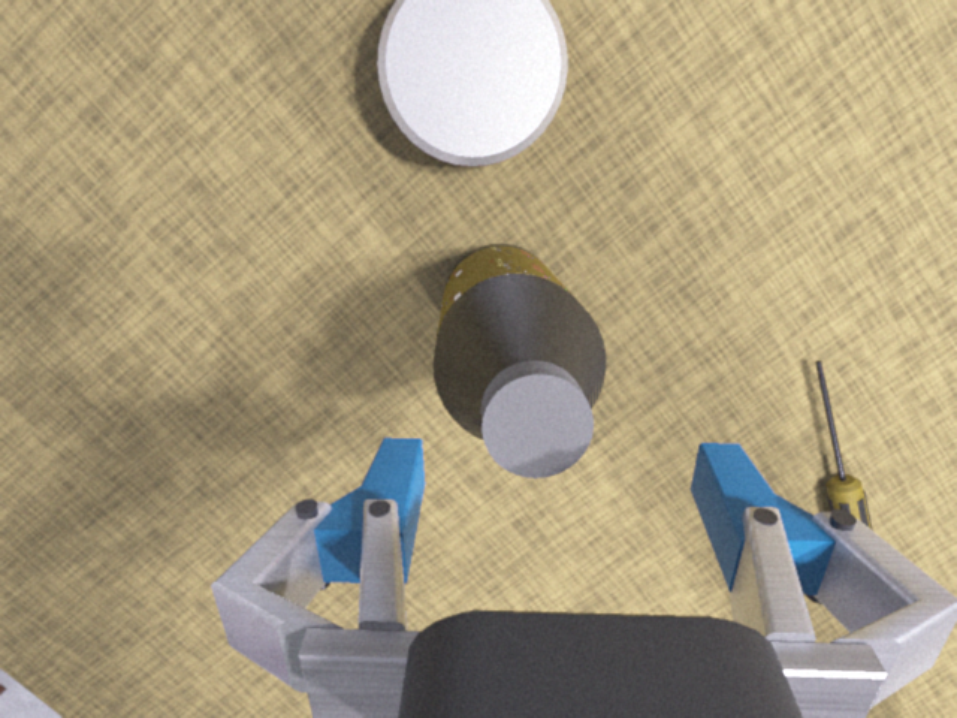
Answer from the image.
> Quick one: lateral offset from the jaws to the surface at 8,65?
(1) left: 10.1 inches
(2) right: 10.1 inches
(1)
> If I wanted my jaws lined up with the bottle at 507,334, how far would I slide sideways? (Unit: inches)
left: 0.5 inches
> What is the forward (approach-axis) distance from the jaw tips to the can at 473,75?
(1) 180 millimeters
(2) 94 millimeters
(1)
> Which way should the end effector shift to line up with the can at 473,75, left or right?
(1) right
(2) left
(2)
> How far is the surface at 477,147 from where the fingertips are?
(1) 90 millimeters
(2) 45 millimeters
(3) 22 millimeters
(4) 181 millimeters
(4)
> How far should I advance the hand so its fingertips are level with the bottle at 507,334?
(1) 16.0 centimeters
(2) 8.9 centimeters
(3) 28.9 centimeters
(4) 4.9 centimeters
(4)
